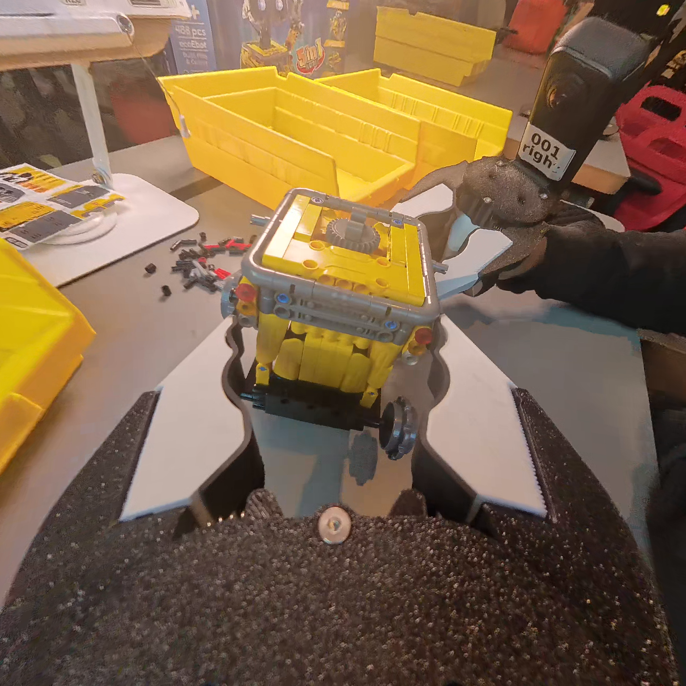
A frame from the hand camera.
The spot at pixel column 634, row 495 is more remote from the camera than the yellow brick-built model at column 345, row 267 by 100 mm.
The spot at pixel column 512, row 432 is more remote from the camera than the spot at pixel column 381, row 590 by 30 mm.
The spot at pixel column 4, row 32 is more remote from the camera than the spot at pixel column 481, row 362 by 89 mm.
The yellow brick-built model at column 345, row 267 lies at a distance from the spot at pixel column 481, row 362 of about 67 mm.
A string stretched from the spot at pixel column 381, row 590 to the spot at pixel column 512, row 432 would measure 51 mm.
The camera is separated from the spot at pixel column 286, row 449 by 213 mm.
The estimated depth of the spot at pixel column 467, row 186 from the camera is 222 mm.
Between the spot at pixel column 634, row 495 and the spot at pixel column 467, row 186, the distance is 275 mm.
